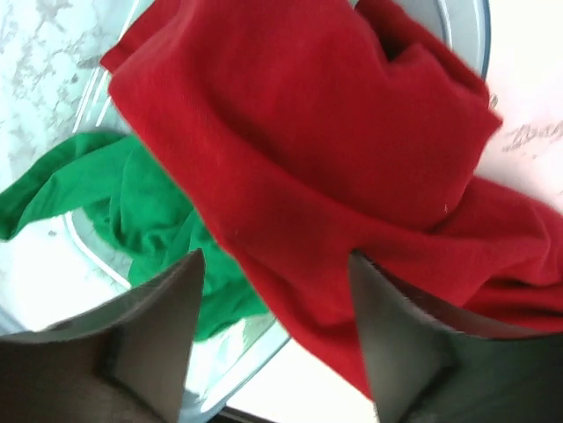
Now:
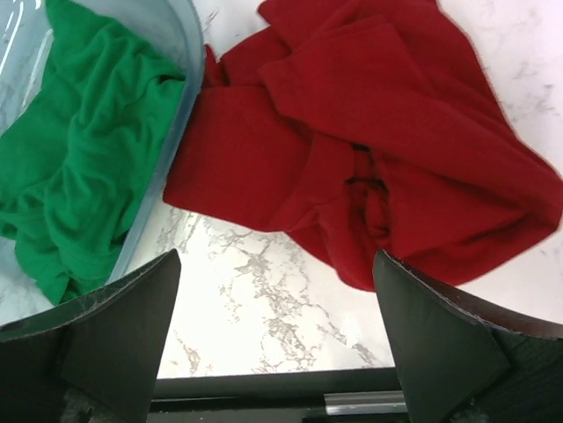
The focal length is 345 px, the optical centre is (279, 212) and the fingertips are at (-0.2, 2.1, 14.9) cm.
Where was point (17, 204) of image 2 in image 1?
[140, 241]
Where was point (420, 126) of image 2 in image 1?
out of view
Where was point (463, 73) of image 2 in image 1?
out of view
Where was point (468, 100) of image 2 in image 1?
out of view
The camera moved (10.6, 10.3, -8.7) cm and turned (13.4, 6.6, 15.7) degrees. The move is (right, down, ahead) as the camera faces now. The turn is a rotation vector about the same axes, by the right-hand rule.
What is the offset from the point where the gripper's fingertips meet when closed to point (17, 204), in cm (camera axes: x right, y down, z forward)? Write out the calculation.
Same point in image 1: (140, 241)
Lens distortion: small
With the camera's turn undone = (140, 241) rotated by (-13.4, -6.6, -15.7) degrees = (108, 377)
Shift in y = 377 − 204 = 173 px
Pixels from centre = 377 − 212 = 165 px
Depth = (focal length × move down − pixels from centre × move ahead) ÷ shift = (345 × 10.3 − 165 × (-8.7)) ÷ 173 = (3553.5 − (-1435.5)) ÷ 173 = 4989 ÷ 173 = 28.8 cm
Right of the camera ≈ -22.3 cm
Down from the camera ≈ -0.6 cm
From the fingertips = (right, down, depth) − fingertips = (-22.3, -0.6, 28.8) − (-0.2, 2.1, 14.9) = (-22.1, -2.7, 13.9) cm
Is that point where the fingertips would close? no
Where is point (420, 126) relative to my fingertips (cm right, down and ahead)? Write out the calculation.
Same point in image 1: out of view, so can't triangulate
Depth by eye ≈ 25.2 cm
Right of the camera = (x − centre x) × depth ÷ focal length = (420 − 279) × 25.2 ÷ 345 = 10.3 cm
Down from the camera = (y − centre y) × depth ÷ focal length = (126 − 212) × 25.2 ÷ 345 = -6.3 cm
From the fingertips = (right, down, depth) − fingertips = (10.3, -6.3, 25.2) − (-0.2, 2.1, 14.9) = (10.5, -8.4, 10.3) cm
Is that point where the fingertips would close? no
